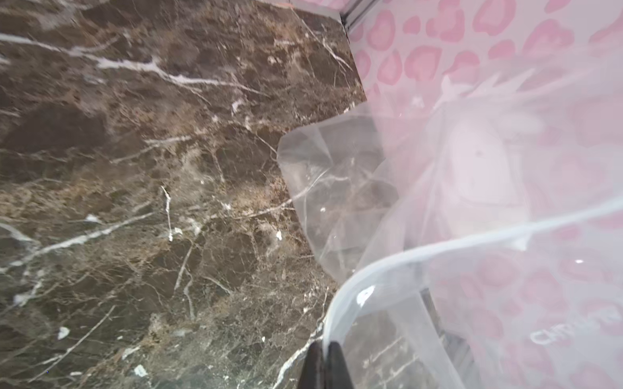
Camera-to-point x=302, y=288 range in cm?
about 36.4 cm
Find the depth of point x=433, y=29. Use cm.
about 50.4 cm
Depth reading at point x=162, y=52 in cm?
about 33.1 cm
